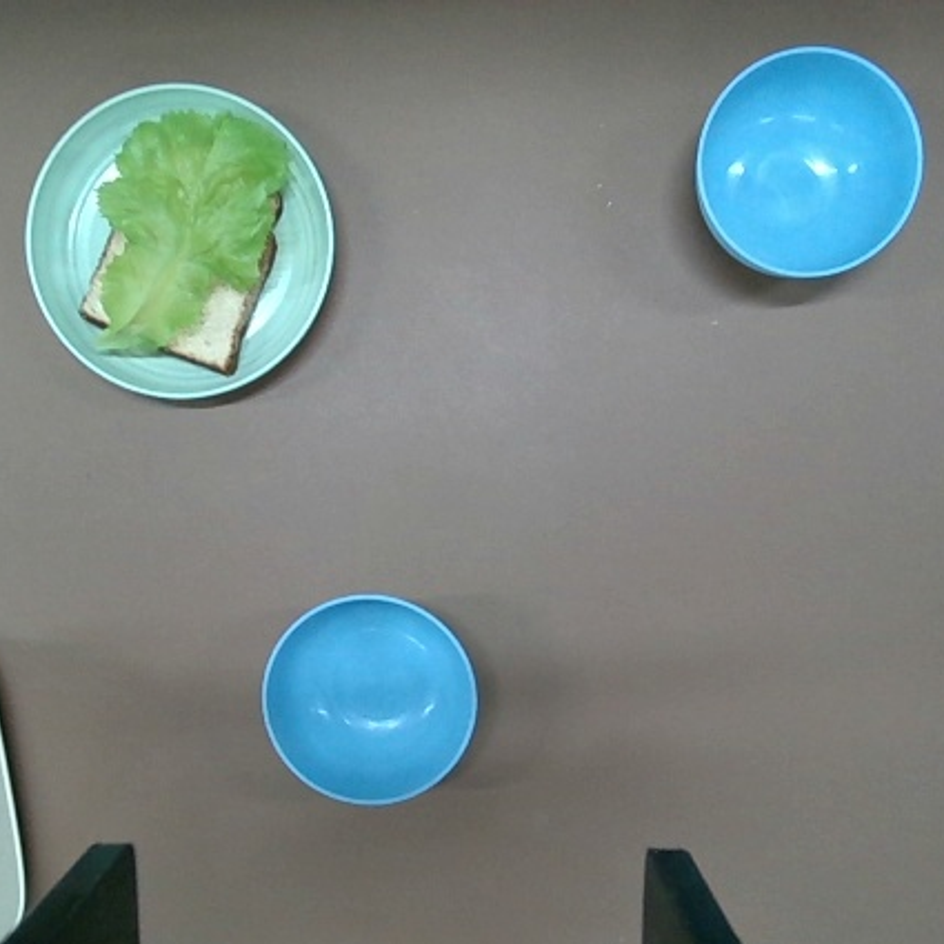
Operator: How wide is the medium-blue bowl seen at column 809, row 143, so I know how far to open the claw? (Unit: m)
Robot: Looks like 0.131m.
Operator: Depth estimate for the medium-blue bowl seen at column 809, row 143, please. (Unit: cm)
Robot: It's 54.7cm away.
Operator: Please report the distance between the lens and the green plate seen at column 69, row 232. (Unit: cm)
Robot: I'd estimate 56.0cm.
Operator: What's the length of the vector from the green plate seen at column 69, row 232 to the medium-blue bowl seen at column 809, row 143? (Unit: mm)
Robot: Straight line: 482mm.
